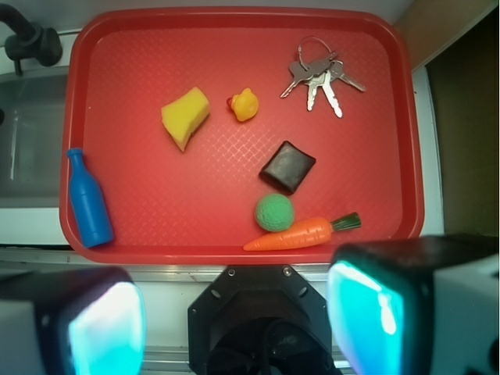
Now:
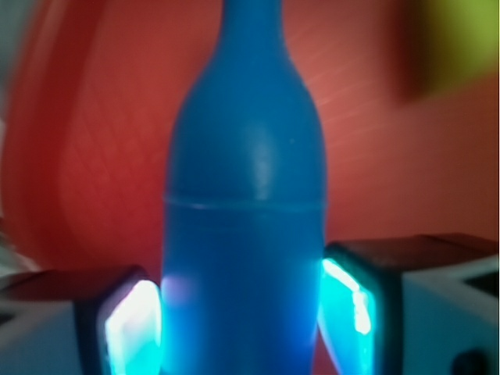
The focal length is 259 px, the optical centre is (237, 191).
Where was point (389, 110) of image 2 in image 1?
[180, 155]
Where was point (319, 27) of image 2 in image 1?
[145, 138]
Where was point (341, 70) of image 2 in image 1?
[158, 149]
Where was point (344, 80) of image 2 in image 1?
[160, 152]
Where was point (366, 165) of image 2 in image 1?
[181, 177]
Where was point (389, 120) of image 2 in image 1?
[182, 159]
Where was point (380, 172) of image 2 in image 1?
[187, 178]
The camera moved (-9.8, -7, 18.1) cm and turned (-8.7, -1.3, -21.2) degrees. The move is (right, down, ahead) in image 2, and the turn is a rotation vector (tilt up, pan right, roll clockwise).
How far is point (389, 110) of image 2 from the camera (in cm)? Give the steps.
Same point in image 1: (180, 155)
Lens distortion: too large to triangulate
Depth ≈ 11.0 cm
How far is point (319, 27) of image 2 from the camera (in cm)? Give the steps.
Same point in image 1: (145, 138)
Lens distortion: too large to triangulate
Depth ≈ 10.5 cm
